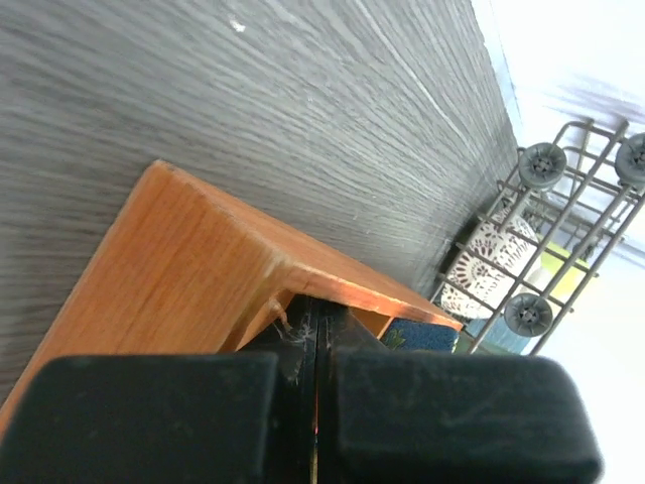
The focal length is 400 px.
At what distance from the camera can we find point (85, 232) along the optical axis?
0.09m

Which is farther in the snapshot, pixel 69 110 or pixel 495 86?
pixel 495 86

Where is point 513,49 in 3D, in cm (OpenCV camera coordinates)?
(10.6, -10.7, 21.6)

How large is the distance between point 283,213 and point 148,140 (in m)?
0.06

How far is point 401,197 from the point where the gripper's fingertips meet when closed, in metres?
0.09

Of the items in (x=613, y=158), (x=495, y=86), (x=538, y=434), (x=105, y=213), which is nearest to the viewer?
(x=538, y=434)

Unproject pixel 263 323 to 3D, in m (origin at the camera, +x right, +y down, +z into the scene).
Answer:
(-0.013, 0.018, 0.088)

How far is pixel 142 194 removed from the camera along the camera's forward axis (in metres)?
0.10

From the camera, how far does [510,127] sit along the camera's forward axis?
285 mm

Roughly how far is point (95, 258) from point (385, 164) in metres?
0.12

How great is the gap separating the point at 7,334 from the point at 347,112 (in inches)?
4.63

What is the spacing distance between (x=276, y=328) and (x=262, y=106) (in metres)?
0.06

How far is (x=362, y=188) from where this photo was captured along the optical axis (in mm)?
175

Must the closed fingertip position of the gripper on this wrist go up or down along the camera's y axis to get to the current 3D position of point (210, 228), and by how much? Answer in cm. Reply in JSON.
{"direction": "up", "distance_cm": 2.0}

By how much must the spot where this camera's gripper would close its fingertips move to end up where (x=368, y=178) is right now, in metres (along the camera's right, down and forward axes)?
(0.022, -0.046, 0.026)

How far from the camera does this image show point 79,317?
96 millimetres

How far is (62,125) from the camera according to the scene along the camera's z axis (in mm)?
78

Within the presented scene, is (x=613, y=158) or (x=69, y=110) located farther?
(x=613, y=158)

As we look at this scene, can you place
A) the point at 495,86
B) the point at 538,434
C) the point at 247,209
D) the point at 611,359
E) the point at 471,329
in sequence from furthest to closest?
the point at 611,359 → the point at 471,329 → the point at 495,86 → the point at 247,209 → the point at 538,434

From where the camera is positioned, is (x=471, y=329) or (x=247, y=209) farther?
(x=471, y=329)

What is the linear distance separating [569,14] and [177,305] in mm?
213

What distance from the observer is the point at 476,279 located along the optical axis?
332mm

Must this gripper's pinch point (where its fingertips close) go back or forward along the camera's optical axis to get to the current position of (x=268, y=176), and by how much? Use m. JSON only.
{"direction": "back", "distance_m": 0.022}

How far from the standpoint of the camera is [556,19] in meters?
0.19

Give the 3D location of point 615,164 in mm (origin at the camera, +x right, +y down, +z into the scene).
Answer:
(198, -53, 263)

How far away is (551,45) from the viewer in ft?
0.68

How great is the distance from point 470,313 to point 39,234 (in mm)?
331
